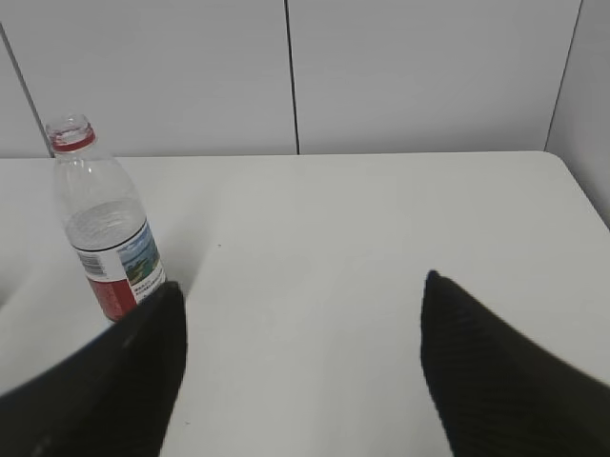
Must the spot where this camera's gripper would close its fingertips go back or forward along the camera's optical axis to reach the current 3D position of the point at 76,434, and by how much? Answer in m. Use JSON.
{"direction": "back", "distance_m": 0.055}

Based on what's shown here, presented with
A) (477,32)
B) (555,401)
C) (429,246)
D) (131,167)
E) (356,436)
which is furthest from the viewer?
(131,167)

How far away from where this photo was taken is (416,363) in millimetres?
425

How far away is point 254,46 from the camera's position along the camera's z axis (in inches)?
26.66

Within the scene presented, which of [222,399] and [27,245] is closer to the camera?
[222,399]

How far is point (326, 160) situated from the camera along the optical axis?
0.725 metres

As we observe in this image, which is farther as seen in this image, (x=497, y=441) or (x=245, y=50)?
(x=245, y=50)

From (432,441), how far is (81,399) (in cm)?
35.8

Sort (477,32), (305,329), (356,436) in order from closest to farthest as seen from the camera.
(356,436) → (305,329) → (477,32)

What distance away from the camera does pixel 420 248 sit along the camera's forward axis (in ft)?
1.799

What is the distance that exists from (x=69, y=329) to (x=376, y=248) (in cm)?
34.3

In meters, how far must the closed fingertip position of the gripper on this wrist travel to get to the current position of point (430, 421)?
0.313

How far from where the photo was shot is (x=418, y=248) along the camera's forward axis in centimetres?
54.9

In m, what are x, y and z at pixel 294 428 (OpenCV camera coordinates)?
(-0.010, 0.177, 0.383)

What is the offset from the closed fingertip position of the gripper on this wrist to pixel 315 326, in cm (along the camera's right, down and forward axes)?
(1.0, 8.9, 34.4)

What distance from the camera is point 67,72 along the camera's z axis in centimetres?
71.8

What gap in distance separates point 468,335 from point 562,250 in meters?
0.508

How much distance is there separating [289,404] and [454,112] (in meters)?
0.519

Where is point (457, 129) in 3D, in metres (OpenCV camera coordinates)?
(0.240, -0.129, 0.748)

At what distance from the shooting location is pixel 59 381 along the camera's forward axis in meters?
0.076

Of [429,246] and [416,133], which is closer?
[429,246]

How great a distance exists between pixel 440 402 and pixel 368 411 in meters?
0.309

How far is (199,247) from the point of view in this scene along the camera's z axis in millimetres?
577

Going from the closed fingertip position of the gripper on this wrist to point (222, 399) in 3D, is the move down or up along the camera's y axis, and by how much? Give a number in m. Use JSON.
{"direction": "down", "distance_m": 0.138}

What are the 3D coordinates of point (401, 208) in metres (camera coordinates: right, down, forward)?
(0.124, -0.003, 0.612)

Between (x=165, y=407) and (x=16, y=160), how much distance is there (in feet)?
2.737

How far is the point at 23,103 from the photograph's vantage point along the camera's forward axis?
0.749 m
